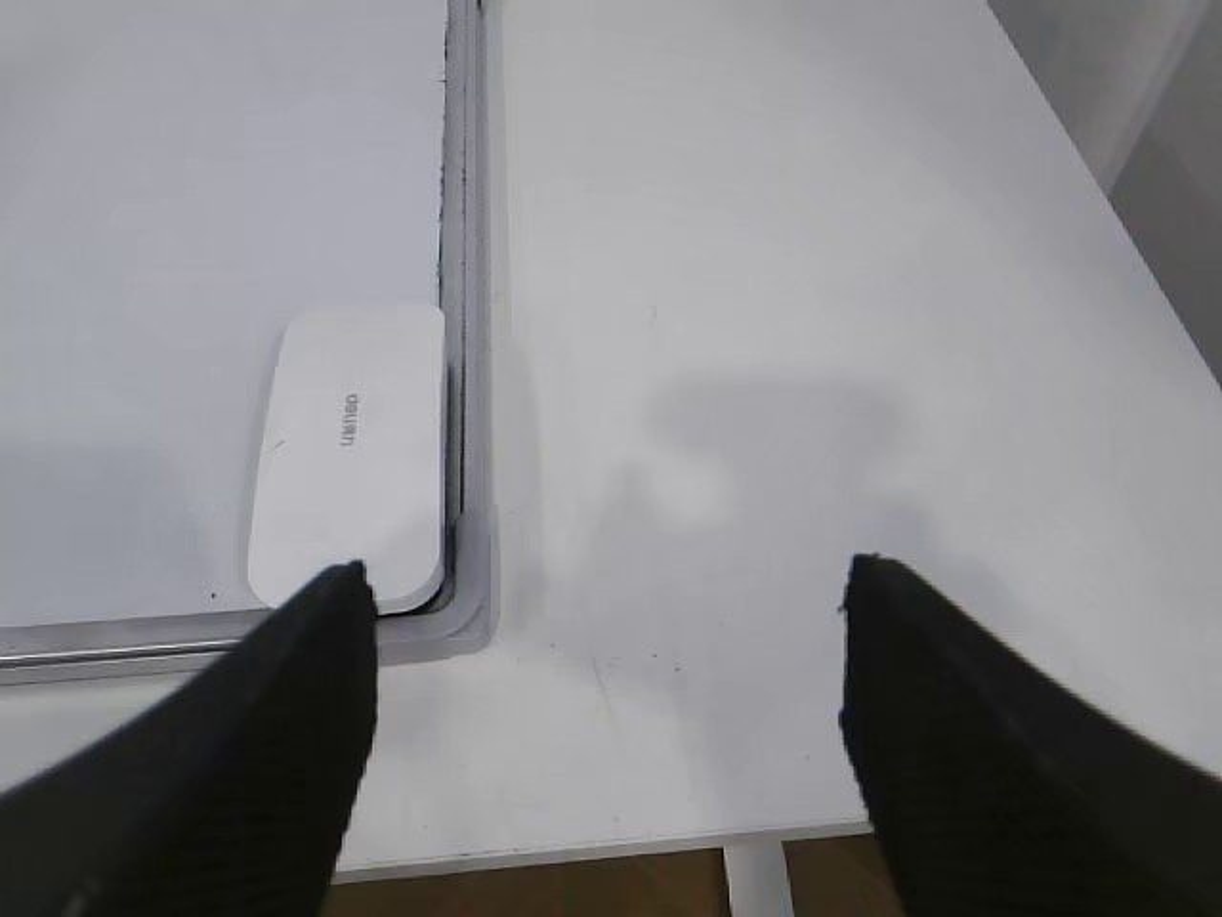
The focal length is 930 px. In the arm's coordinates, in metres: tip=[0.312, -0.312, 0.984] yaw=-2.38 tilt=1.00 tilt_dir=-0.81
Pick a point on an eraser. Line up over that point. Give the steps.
Eraser: pixel (358, 449)
Going straight down, the gripper lands at: (599, 857)
Error right in the picture ~ -0.081 m
Error up in the picture ~ 0.123 m
Picture right, in the arm's axes = (cos(yaw), sin(yaw)) = (cos(-2.38), sin(-2.38)) = (-0.724, -0.690)
Picture up, in the arm's axes = (-sin(yaw), cos(yaw)) = (0.690, -0.724)
Move = error right * picture right + error up * picture up = -0.081 * (-0.724, -0.690) + 0.123 * (0.690, -0.724) = (0.144, -0.033) m
Goal = tip + move = (0.312, -0.312) + (0.144, -0.033) = (0.456, -0.345) m
Distance to move = sqrt(0.144**2 + (-0.033)**2) = 0.148 m
Lined up to begin with (within 0.02 m)? 0.148 >= 0.02, so no
